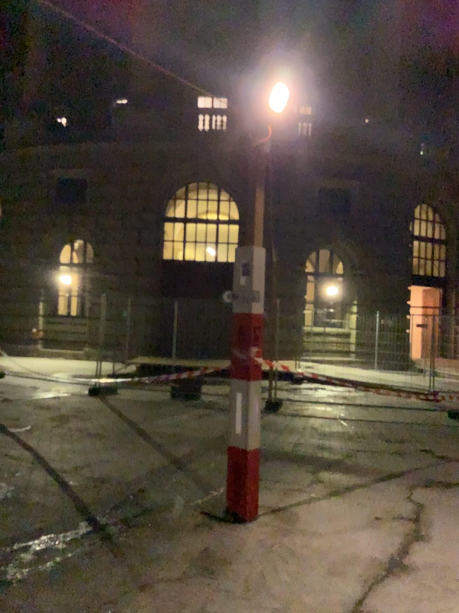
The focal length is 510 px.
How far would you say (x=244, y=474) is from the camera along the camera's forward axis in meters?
3.76

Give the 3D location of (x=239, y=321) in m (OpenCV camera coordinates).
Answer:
(0.08, 0.16, 3.79)

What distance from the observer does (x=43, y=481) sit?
4223 millimetres

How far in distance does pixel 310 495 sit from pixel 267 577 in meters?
1.61

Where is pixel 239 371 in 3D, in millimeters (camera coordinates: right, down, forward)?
(78, 530, 3816)

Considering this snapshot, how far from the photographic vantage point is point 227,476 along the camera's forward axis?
3816 millimetres

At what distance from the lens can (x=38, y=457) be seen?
191 inches

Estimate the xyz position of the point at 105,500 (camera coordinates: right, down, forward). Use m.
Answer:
(-0.94, 1.53, 3.91)

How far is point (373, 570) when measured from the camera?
9.94 feet

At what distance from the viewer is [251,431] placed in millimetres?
3850

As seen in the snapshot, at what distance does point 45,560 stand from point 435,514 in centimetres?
291

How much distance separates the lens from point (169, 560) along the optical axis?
9.88ft

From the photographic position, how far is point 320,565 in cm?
305

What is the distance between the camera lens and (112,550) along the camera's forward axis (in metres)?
3.09
